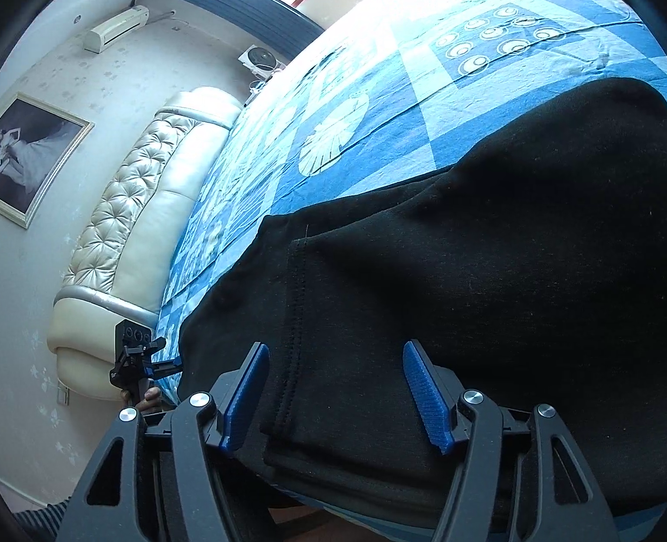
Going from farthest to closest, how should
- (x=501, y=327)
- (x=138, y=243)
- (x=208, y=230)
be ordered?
(x=138, y=243), (x=208, y=230), (x=501, y=327)

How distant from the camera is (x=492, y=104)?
133mm

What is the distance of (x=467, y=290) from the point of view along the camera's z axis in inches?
3.68

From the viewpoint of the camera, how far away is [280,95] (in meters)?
0.73

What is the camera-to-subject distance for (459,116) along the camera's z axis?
0.15 meters

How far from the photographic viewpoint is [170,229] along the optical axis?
1.07 m

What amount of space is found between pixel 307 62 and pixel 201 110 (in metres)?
1.05

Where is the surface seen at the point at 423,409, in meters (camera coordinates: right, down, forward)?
(0.032, 0.049, 0.081)

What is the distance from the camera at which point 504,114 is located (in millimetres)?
124

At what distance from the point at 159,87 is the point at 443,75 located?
2.39m

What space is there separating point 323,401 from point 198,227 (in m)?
0.89

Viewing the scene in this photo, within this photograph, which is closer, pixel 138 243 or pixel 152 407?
pixel 152 407

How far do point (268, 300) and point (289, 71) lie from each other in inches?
46.61

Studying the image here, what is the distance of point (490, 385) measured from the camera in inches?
3.29

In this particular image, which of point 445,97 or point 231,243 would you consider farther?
point 231,243

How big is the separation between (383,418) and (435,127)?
0.635ft

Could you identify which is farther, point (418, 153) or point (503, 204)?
point (418, 153)

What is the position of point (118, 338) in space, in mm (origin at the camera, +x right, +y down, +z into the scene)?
(-372, 112, 336)

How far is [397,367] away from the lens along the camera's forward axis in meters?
0.11

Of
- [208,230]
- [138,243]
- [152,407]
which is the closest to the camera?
[152,407]

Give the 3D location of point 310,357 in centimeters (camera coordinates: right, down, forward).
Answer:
(-1.3, 4.8, 14.2)

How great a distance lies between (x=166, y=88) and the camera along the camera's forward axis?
4.843 ft

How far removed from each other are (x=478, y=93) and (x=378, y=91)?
0.14 m
